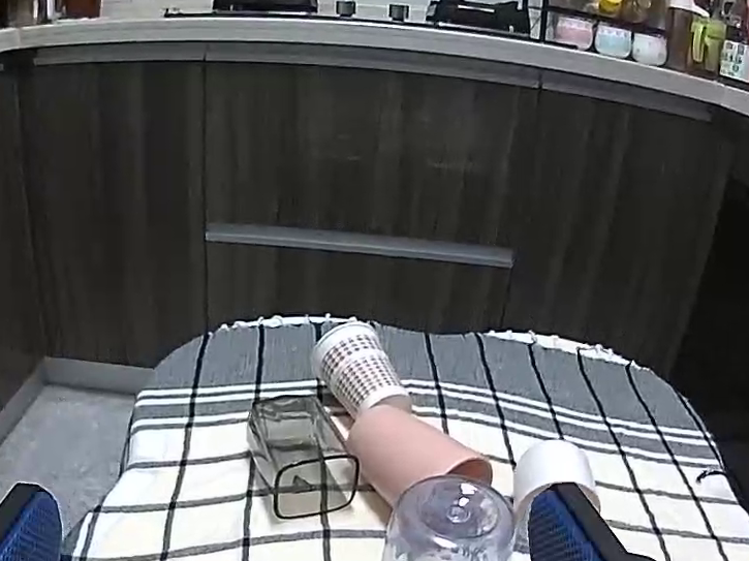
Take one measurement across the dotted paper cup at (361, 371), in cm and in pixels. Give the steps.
Actual size ~ 6.1 cm
Edges: (329, 389), (388, 358)
Apparent size = sqrt((388 - 329)**2 + (389 - 358)**2) = 67 px
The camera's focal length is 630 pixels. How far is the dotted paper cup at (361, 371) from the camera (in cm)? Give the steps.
Depth = focal length * actual size / apparent size = 630 * 6.1 / 67 = 57.4 cm
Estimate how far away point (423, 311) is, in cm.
124.1
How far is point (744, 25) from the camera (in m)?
0.93
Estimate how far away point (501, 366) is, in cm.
68.9
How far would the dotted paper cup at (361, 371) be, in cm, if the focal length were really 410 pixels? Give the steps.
Depth = focal length * actual size / apparent size = 410 * 6.1 / 67 = 37.3 cm
